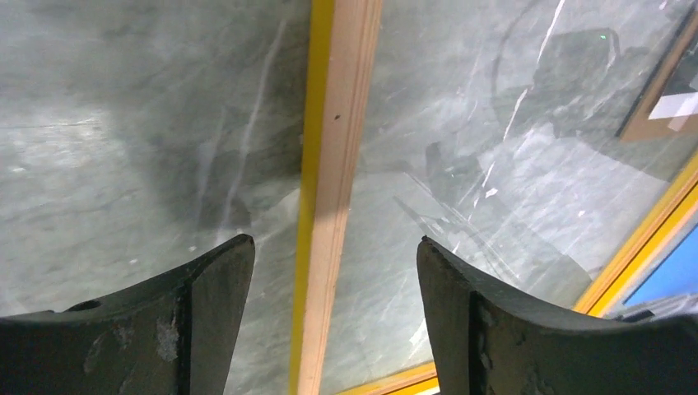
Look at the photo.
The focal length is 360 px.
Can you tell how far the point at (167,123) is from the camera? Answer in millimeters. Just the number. 119
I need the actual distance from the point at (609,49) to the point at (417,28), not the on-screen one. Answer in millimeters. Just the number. 116
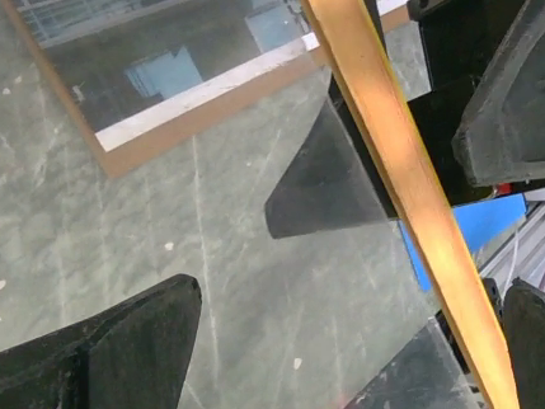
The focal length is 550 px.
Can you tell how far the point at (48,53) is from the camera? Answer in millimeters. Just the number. 391
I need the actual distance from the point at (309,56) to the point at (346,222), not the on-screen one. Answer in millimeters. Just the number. 348
